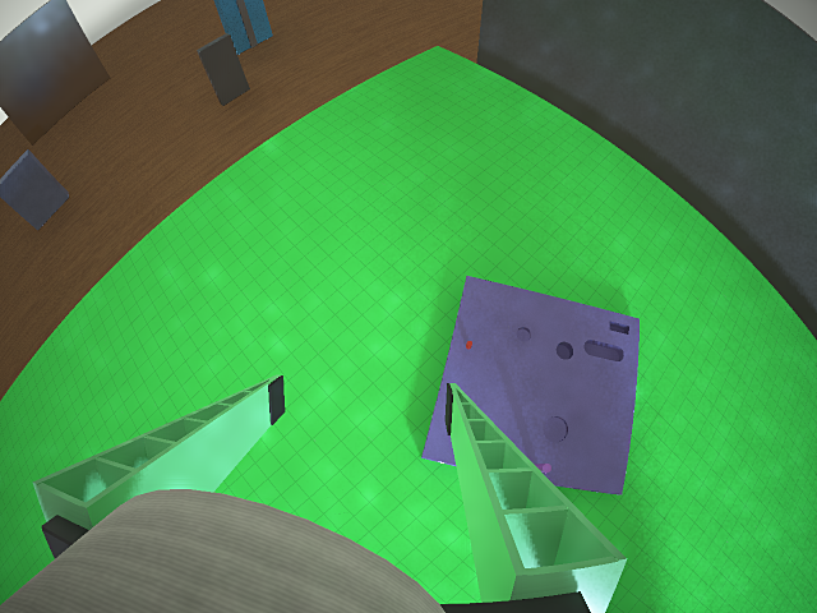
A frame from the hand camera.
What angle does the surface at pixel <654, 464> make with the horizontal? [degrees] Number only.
0

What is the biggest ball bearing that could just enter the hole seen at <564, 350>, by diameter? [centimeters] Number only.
1.4

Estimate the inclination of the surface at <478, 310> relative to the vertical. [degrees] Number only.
90

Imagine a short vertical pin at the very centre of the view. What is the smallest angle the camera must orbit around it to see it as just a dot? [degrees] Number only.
23

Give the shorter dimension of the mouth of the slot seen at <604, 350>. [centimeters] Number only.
1.3

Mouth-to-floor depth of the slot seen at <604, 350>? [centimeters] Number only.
0.8

